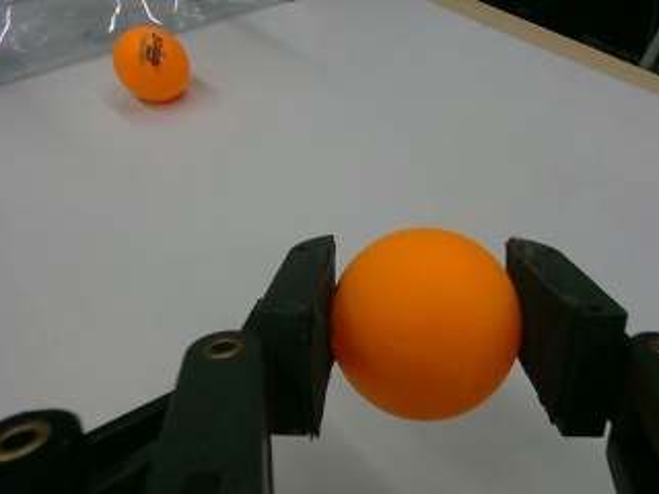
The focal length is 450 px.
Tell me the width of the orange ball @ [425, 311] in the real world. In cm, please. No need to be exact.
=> A grasp on the orange ball @ [425, 311] requires a jaw opening of about 4 cm.
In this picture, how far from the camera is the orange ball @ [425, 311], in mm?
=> Along the camera's viewing axis, the orange ball @ [425, 311] is 77 mm out.
